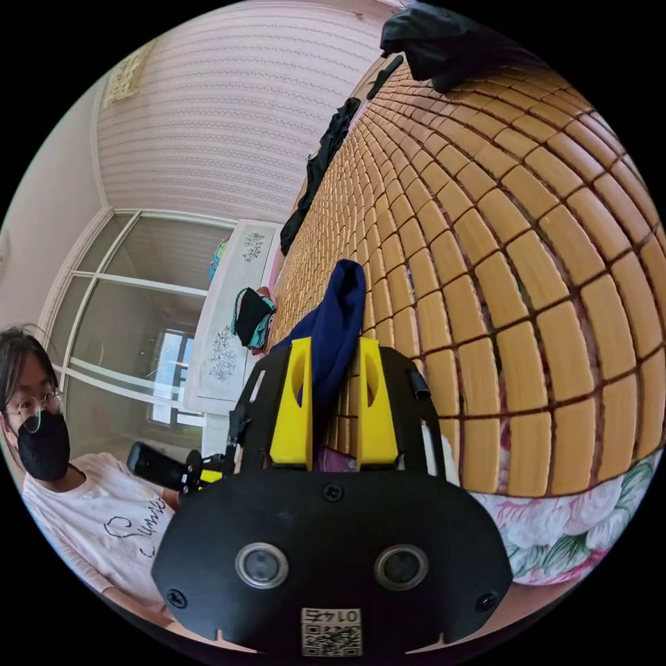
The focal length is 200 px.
Q: Q: distance between the surface at x=405, y=445 and the surface at x=259, y=417 (centimetres)? No need to be exact.
A: 6
Q: Q: distance between the surface at x=198, y=385 and the surface at x=265, y=335 (centimetres)? No need to be exact.
A: 70
Q: Q: distance between the surface at x=195, y=408 and the surface at x=186, y=291 (centimetres)? No need to be exact.
A: 97
Q: Check if the surface at x=259, y=417 is closer to camera than the surface at x=186, y=291.
A: yes
Q: The surface at x=241, y=225 — depth (centimetres)? No need to be exact.
A: 160
Q: Could you check which is nearer to the camera, the surface at x=265, y=335 or the surface at x=198, y=385?
A: surface at x=265, y=335
